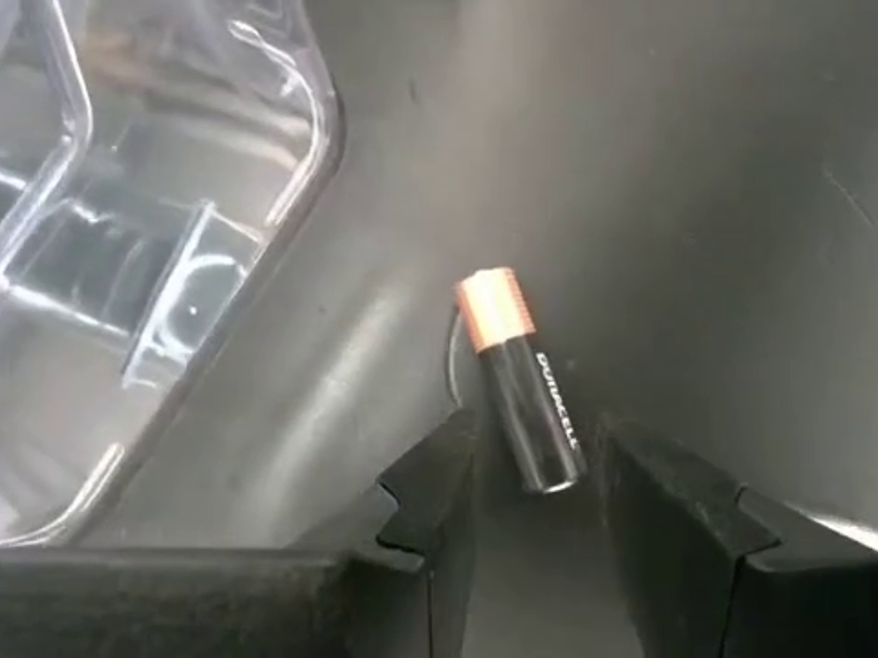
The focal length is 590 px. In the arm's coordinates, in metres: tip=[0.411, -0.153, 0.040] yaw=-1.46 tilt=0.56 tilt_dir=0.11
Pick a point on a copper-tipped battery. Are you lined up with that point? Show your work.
Copper-tipped battery: pixel (516, 364)
Spot straight below the gripper: (529, 442)
Offset right in the image: about -0.002 m
Offset up in the image: about 0.016 m
Image right, in the arm's axes = (cos(yaw), sin(yaw)) = (cos(-1.46), sin(-1.46)) = (0.111, -0.994)
Image up, in the arm's axes = (-sin(yaw), cos(yaw)) = (0.994, 0.111)
Move = offset right * image right + offset up * image up = -0.002 * (0.111, -0.994) + 0.016 * (0.994, 0.111) = (0.016, 0.004) m
Goal = tip + move = (0.411, -0.153) + (0.016, 0.004) = (0.427, -0.149) m
Distance to move = sqrt(0.016^2 + 0.004^2) = 0.016 m
Lined up (within 0.02 m)? 0.016 < 0.02, so yes
